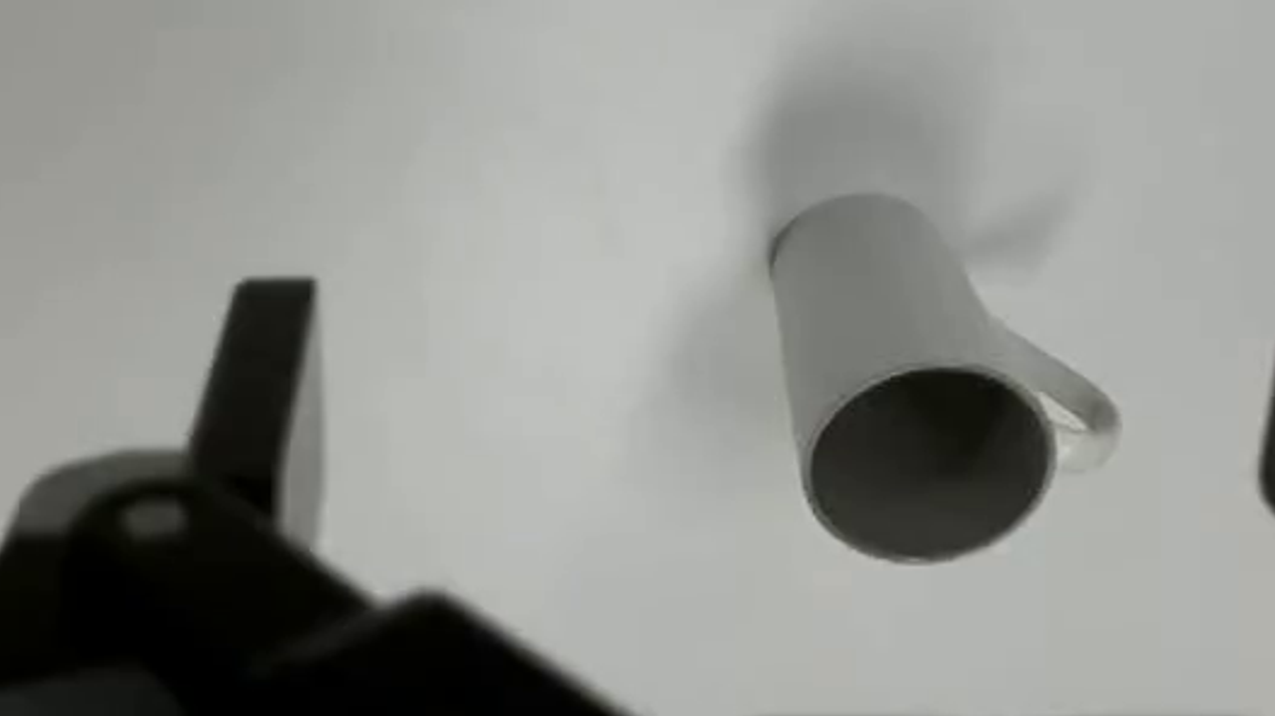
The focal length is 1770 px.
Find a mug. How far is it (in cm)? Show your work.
Position in the image: (942, 419)
Opposite edges: (770, 267), (1022, 519)
Apparent size = √((1022 - 770)² + (519 - 267)²) = 356 px
Physical size ≈ 12.8 cm
Distance from the camera = focal length · physical size / apparent size = 1770 · 12.8 / 356 = 63.6 cm
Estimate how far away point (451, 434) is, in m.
0.749
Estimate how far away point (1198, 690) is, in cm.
81.8
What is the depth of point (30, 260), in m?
0.709
